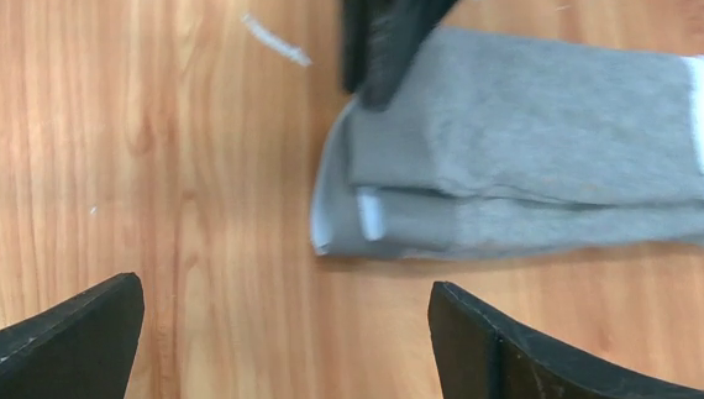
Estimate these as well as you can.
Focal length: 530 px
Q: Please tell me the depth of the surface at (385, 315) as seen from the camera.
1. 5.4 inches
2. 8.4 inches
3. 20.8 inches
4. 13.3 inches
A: 2
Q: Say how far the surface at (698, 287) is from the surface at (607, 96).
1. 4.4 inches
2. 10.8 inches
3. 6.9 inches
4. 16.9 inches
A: 1
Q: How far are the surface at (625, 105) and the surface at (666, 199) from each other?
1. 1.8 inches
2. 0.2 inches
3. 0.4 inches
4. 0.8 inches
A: 1
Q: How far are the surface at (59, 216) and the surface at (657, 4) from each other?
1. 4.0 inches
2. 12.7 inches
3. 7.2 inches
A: 2
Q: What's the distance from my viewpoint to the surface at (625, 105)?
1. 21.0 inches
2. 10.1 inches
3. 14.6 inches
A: 2
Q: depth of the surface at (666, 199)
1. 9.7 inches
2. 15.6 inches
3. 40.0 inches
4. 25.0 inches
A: 1
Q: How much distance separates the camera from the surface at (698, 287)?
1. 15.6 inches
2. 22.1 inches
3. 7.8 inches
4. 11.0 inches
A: 4
